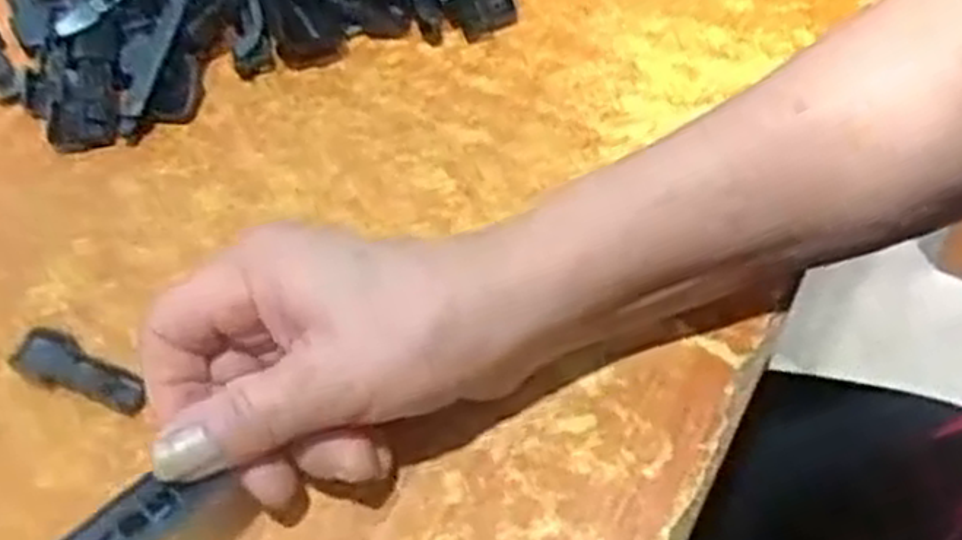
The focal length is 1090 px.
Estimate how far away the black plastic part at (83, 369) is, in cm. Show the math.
Endpoints: (10, 353), (146, 402)
True size ≈ 5.0 cm
Apparent size = sqrt((146 - 10)^2 + (402 - 353)^2) = 145 px
Depth = focal length * true size / apparent size = 1090 * 5.0 / 145 = 37.6 cm
